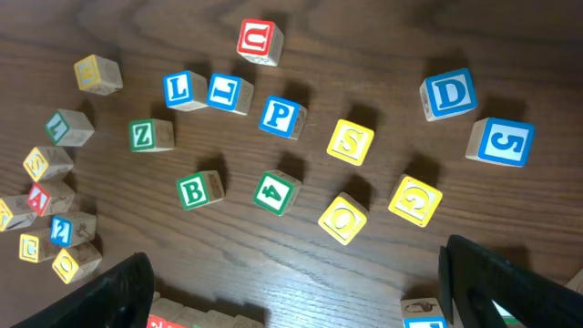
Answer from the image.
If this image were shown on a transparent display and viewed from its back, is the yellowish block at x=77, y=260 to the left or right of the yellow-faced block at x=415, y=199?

Right

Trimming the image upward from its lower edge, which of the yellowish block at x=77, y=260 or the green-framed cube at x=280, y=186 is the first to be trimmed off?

The yellowish block

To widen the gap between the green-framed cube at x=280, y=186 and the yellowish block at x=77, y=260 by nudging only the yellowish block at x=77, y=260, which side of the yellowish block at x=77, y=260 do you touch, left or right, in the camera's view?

Right

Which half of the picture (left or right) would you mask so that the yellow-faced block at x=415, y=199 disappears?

Right

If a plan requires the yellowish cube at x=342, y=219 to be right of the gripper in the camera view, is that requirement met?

Yes

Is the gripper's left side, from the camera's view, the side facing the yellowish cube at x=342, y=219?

No

